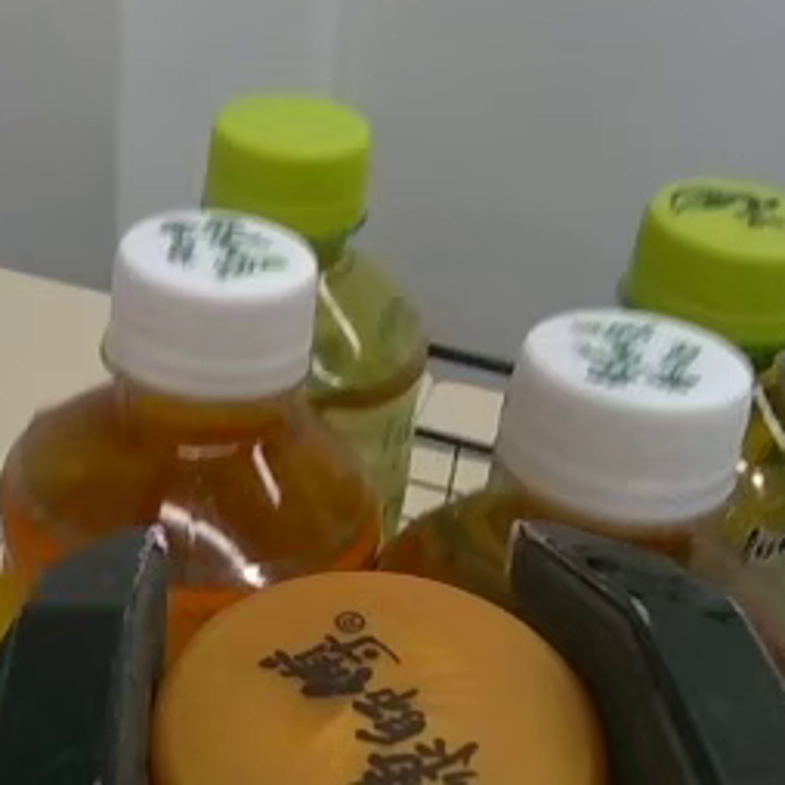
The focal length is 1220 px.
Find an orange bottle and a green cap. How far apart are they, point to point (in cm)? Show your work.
Orange bottle: pixel (202, 446), depth ≈ 18.0 cm
Green cap: pixel (730, 251), depth ≈ 19.4 cm
Offset across the image ≈ 9.0 cm
Depth offset = 19.4 - 18.0 = 1.4 cm
Distance = sqrt(offset across the image^2 + depth offset^2) = sqrt(9.0^2 + 1.4^2) = 9.1 cm
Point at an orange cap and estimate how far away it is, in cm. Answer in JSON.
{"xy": [378, 783], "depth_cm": 7.4}
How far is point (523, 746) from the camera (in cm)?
7.6
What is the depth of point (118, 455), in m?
0.183
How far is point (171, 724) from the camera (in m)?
0.079
